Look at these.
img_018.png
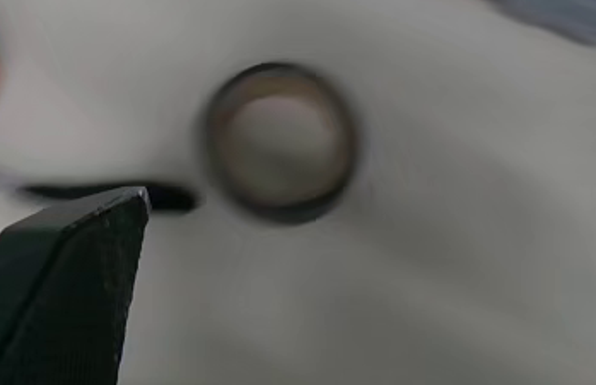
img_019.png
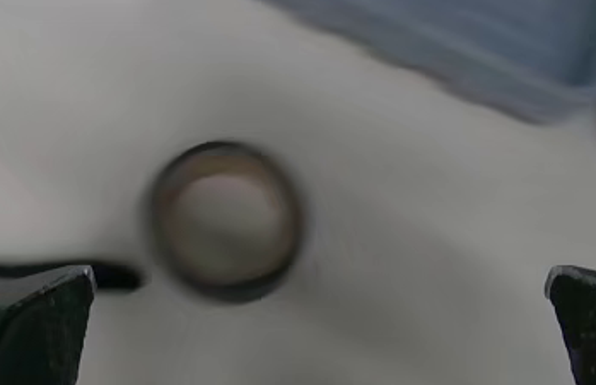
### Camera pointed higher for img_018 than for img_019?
no

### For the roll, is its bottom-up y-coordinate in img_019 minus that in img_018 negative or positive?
negative

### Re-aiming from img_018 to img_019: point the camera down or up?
up

